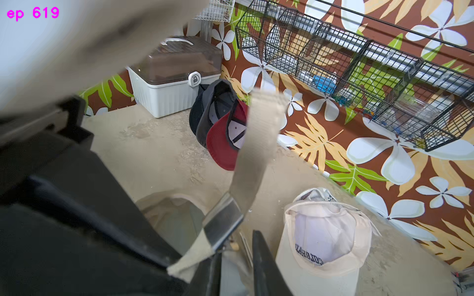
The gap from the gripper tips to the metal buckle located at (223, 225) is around 24 mm.
